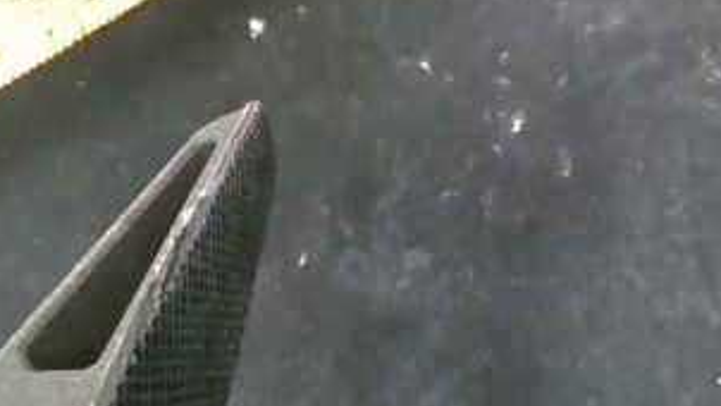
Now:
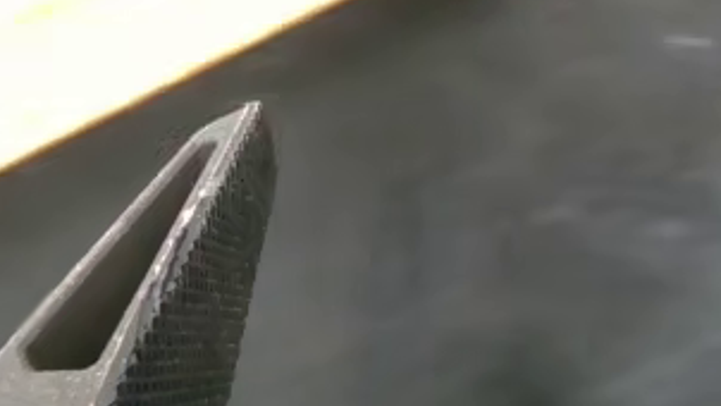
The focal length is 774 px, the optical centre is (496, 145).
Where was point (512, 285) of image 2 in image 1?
[251, 349]
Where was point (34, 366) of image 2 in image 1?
on the gripper
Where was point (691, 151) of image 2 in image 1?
[430, 176]
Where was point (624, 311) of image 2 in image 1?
[374, 354]
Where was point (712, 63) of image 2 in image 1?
[444, 81]
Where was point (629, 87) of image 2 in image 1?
[360, 118]
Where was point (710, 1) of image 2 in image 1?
[437, 18]
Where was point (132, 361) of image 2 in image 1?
on the gripper
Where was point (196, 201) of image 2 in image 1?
on the gripper
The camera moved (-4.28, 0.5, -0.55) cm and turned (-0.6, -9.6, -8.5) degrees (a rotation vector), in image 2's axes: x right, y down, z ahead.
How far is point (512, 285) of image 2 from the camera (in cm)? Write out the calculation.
Same point in image 1: (251, 349)
Lens distortion: small
Without the rotation = (251, 349) rotated by (0.6, 9.6, 8.5) degrees = (362, 305)
Disparity in x = 362 − 512 = -150 px
Pixels from centre = 362 − 496 = -134 px
Depth = (focal length × move right − pixels from centre × move ahead) / disparity = (774 × (-4.28) − (-134) × (-0.55)) / (-150) = (-3312.72 − 73.7) / (-150) = -3386.42 / (-150) = 22.6 cm
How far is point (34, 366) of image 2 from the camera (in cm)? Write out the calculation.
Same point in image 1: it moves with the camera, so can't triangulate
Depth ≈ 7.6 cm
